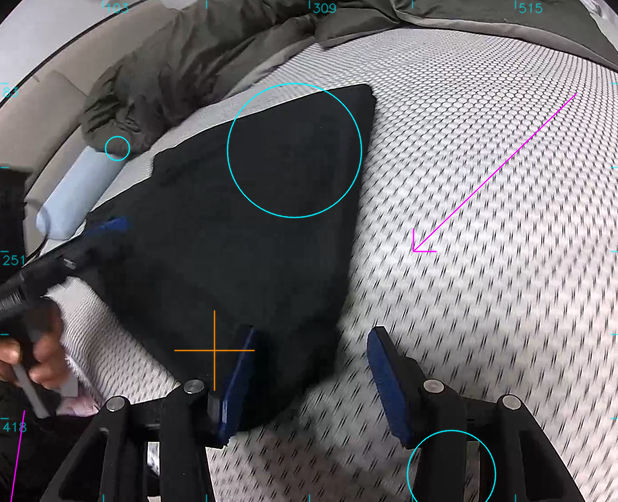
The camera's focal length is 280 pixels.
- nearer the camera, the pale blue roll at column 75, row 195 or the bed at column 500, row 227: The bed
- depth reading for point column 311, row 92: 34.4 cm
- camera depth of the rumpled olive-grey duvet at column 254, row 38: 49.8 cm
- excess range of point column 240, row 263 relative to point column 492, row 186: 4.3 cm
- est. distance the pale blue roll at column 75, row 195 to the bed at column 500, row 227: 101.3 cm
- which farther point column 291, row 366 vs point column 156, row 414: Point column 291, row 366
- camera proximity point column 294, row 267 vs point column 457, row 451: Point column 457, row 451
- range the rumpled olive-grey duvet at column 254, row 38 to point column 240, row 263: 59.6 cm
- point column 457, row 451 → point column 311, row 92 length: 40.3 cm
